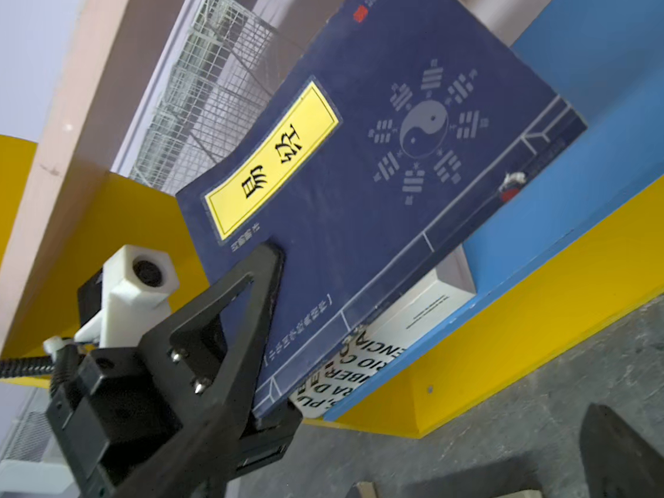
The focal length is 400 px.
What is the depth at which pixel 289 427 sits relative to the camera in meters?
0.23

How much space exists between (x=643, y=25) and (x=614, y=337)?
240 millimetres

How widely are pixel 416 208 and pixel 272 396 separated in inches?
4.12

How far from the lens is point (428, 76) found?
6.26 inches

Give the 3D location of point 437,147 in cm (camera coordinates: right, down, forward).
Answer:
(4.3, -3.9, 15.1)

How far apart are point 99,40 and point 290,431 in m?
0.19

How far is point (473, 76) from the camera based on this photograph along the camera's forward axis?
143 millimetres

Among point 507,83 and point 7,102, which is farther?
point 7,102

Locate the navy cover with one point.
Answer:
(386,136)

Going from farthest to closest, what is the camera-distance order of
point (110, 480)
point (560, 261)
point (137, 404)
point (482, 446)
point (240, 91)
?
point (240, 91) > point (482, 446) > point (560, 261) > point (137, 404) > point (110, 480)

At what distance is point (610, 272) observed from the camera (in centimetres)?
32.5

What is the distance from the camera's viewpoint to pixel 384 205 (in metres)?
0.17

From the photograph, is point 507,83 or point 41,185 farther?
point 41,185

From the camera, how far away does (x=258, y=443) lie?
21.3 cm

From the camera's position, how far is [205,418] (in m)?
0.10

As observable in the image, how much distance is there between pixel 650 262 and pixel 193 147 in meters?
0.59

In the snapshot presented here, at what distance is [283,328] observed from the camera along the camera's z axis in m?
0.20

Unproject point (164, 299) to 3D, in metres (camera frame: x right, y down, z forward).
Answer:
(-0.099, 0.026, 0.272)
